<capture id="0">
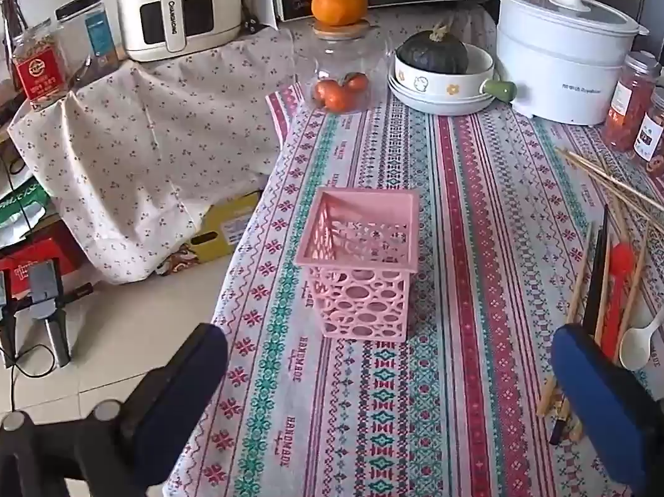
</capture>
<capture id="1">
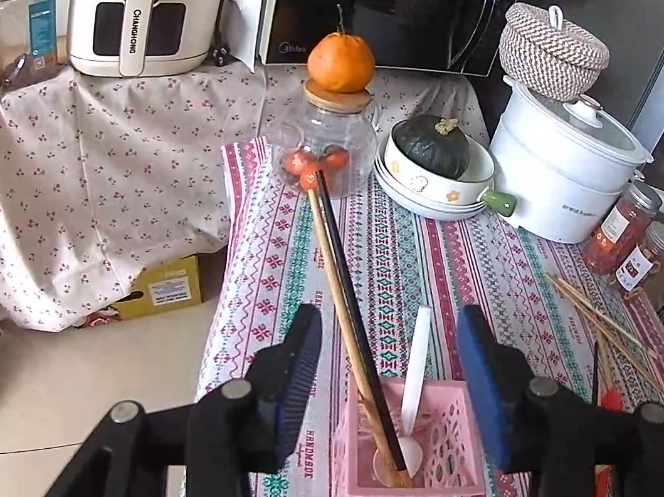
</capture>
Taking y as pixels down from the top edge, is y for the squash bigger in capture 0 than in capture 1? No.
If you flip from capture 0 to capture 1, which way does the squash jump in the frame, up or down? Down.
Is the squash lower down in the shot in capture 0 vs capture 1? No.
